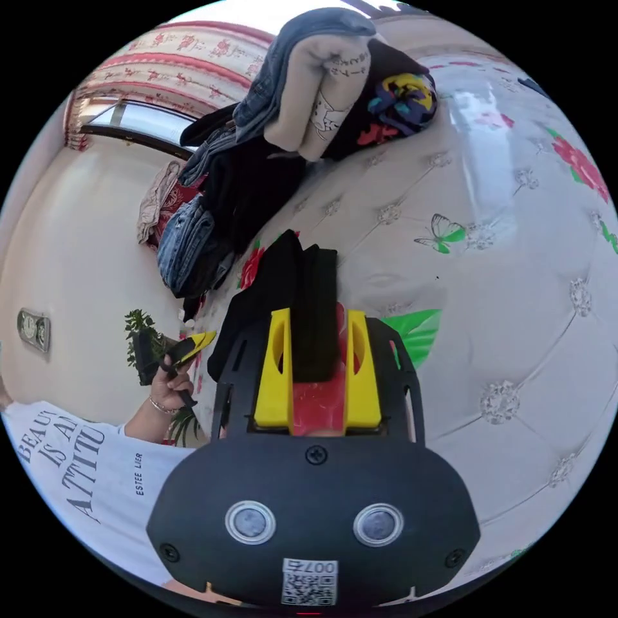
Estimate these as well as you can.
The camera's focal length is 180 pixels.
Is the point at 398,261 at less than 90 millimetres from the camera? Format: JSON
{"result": false}
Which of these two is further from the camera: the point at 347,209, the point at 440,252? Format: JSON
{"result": "point at 347,209"}
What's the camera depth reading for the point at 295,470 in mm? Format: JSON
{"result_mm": 40}
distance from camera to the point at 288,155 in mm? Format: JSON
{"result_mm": 410}
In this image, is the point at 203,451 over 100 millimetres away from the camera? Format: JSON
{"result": false}
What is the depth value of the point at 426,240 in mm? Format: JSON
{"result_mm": 173}
